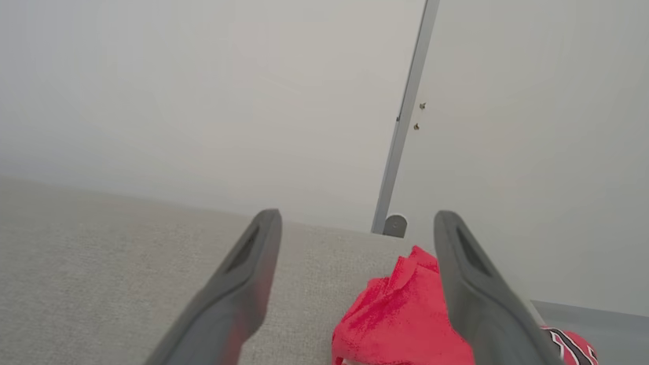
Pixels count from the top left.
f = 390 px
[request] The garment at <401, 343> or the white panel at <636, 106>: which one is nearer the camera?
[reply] the garment
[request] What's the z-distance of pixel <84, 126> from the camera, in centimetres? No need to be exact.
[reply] about 62 centimetres
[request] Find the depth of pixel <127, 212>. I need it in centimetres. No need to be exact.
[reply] about 44 centimetres
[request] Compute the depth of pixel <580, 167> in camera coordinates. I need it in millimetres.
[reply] about 670 millimetres
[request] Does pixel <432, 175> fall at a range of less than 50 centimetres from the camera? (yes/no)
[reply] no
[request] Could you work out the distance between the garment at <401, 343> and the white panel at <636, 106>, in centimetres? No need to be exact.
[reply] about 63 centimetres
